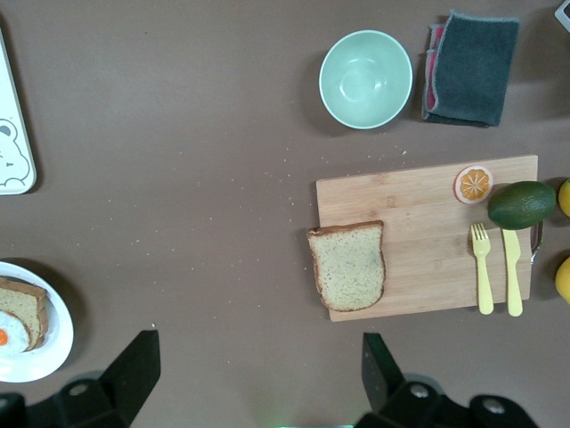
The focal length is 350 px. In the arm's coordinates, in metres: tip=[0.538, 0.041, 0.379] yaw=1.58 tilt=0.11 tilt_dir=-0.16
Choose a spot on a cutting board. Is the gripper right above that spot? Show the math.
Cutting board: pixel (426, 244)
Spot straight below the gripper: (282, 198)
Offset right in the picture: about 0.223 m
Offset up in the picture: about -0.073 m
Picture right, in the arm's axes = (cos(yaw), sin(yaw)) = (cos(1.58), sin(1.58)) = (-0.009, 1.000)
Picture up, in the arm's axes = (-sin(yaw), cos(yaw)) = (-1.000, -0.009)
Move = offset right * picture right + offset up * picture up = 0.223 * (-0.009, 1.000) + (-0.073) * (-1.000, -0.009) = (0.071, 0.224) m
New position = tip + move = (0.538, 0.041) + (0.071, 0.224) = (0.609, 0.265) m
Length of the move = sqrt(0.071^2 + 0.224^2) = 0.235 m
Lined up (within 0.02 m)? 0.235 >= 0.02, so no
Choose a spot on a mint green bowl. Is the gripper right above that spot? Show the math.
Mint green bowl: pixel (365, 78)
Spot straight below the gripper: (282, 198)
Offset right in the picture: about 0.118 m
Offset up in the picture: about 0.172 m
Picture right, in the arm's axes = (cos(yaw), sin(yaw)) = (cos(1.58), sin(1.58)) = (-0.009, 1.000)
Picture up, in the arm's axes = (-sin(yaw), cos(yaw)) = (-1.000, -0.009)
Move = offset right * picture right + offset up * picture up = 0.118 * (-0.009, 1.000) + 0.172 * (-1.000, -0.009) = (-0.173, 0.116) m
New position = tip + move = (0.538, 0.041) + (-0.173, 0.116) = (0.365, 0.157) m
Length of the move = sqrt((-0.173)^2 + 0.116^2) = 0.208 m
Lined up (within 0.02 m)? 0.208 >= 0.02, so no
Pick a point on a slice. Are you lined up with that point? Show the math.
Slice: pixel (347, 251)
Spot straight below the gripper: (282, 198)
Offset right in the picture: about 0.098 m
Offset up in the picture: about -0.077 m
Picture right, in the arm's axes = (cos(yaw), sin(yaw)) = (cos(1.58), sin(1.58)) = (-0.009, 1.000)
Picture up, in the arm's axes = (-sin(yaw), cos(yaw)) = (-1.000, -0.009)
Move = offset right * picture right + offset up * picture up = 0.098 * (-0.009, 1.000) + (-0.077) * (-1.000, -0.009) = (0.076, 0.099) m
New position = tip + move = (0.538, 0.041) + (0.076, 0.099) = (0.614, 0.140) m
Length of the move = sqrt(0.076^2 + 0.099^2) = 0.125 m
Lined up (within 0.02 m)? 0.125 >= 0.02, so no
